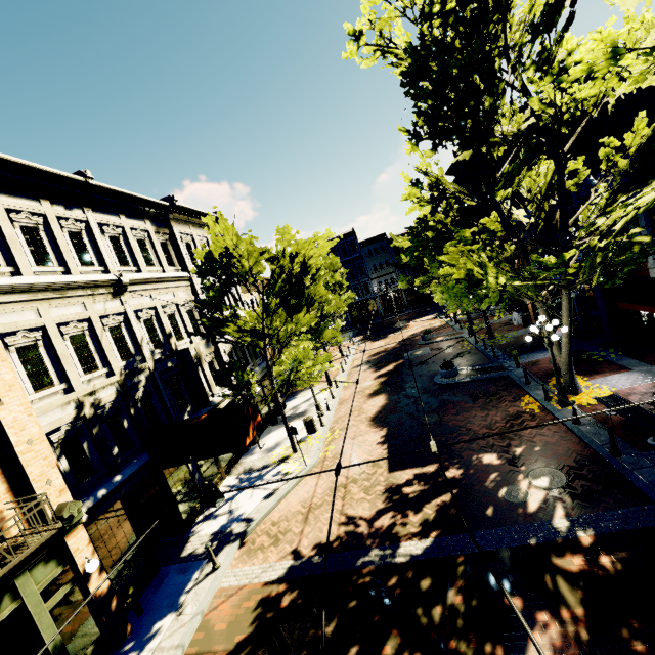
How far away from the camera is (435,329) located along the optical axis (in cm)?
3262

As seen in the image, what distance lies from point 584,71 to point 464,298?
9685mm

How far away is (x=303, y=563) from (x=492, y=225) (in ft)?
53.3

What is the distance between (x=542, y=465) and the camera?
1030 centimetres

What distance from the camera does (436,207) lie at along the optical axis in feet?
48.7

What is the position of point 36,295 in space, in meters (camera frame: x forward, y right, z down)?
(10.00, -8.89, -0.98)

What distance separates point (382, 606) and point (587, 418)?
28.1 feet

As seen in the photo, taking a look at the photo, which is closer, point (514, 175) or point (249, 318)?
point (514, 175)

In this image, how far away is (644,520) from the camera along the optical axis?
7586mm

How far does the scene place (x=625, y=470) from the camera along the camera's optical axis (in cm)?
891

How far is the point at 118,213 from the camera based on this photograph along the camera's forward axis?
47.4 feet

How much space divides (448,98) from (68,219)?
13.8 meters

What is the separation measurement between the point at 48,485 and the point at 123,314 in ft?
22.3

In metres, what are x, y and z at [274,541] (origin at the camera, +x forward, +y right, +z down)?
(10.95, -1.76, 7.17)

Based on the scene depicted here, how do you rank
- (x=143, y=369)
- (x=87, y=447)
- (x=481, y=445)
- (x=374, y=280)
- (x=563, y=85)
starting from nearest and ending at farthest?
1. (x=563, y=85)
2. (x=87, y=447)
3. (x=481, y=445)
4. (x=143, y=369)
5. (x=374, y=280)

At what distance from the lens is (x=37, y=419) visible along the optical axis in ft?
29.8

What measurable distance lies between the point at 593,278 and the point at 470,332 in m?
14.4

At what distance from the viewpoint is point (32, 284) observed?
9.84 meters

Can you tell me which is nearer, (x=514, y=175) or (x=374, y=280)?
(x=514, y=175)

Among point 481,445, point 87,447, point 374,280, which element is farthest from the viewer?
point 374,280

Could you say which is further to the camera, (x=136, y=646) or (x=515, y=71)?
(x=515, y=71)

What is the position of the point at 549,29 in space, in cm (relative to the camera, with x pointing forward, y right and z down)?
(741, 502, -675)

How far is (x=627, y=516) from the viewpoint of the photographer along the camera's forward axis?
7809 millimetres
